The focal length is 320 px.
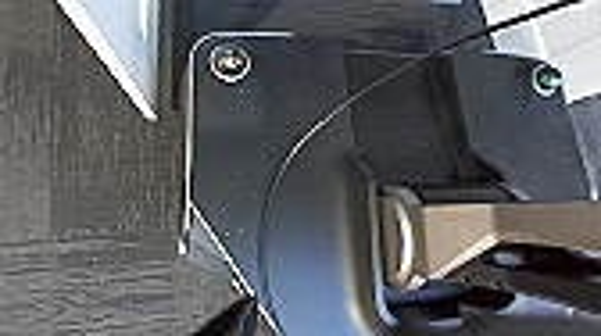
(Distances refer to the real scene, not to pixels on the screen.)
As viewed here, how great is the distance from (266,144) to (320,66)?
152 mm

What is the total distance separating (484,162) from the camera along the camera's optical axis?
0.495 m

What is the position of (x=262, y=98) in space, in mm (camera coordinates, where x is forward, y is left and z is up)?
(443, 46, 109)

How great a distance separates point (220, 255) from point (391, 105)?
35.7 centimetres

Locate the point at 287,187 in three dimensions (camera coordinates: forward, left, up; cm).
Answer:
(42.0, 1.1, -1.4)

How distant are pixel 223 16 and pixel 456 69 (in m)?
0.514

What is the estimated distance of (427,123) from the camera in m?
0.533

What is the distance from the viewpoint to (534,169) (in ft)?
1.702

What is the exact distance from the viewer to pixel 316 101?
1.512ft

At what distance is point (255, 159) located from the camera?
1.378ft

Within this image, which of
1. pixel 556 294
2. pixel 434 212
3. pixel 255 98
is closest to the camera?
pixel 556 294

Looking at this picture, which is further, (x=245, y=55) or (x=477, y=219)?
(x=245, y=55)

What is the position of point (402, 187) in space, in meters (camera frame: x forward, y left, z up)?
(0.389, -0.129, -0.013)

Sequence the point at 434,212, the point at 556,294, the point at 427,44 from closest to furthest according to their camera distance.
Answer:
1. the point at 556,294
2. the point at 434,212
3. the point at 427,44

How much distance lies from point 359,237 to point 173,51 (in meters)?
0.577

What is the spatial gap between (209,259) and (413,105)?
405 millimetres

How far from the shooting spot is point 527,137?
532 millimetres

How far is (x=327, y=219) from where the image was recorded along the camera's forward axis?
0.418 metres

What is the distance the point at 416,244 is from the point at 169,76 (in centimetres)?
60.8

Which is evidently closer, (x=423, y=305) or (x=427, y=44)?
(x=423, y=305)

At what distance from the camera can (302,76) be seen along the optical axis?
18.35 inches

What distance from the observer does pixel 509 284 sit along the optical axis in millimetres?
259

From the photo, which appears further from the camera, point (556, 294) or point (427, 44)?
point (427, 44)
